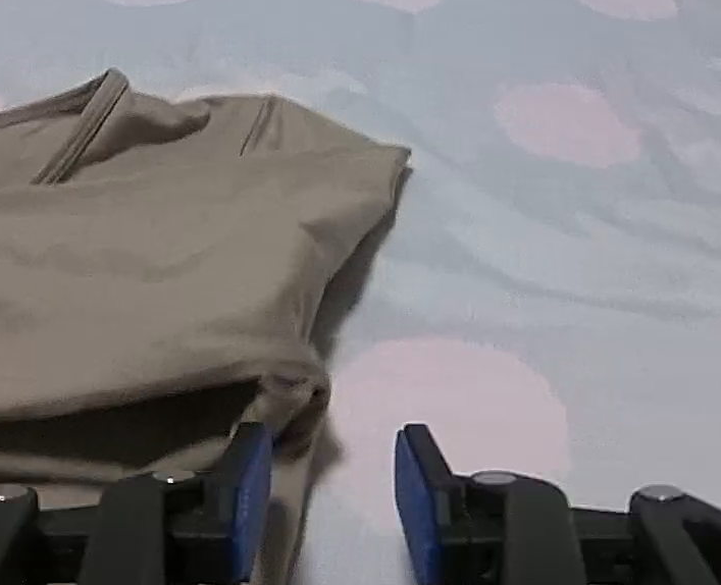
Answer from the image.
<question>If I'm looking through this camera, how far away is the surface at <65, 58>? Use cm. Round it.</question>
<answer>36</answer>
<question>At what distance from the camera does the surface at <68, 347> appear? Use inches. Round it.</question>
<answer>8</answer>
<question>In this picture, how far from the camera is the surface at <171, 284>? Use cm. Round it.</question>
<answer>23</answer>
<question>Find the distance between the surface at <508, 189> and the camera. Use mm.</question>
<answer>285</answer>
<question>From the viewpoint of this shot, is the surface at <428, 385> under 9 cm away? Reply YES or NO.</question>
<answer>NO.</answer>
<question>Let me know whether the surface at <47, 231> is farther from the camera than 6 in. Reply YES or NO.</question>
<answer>YES.</answer>
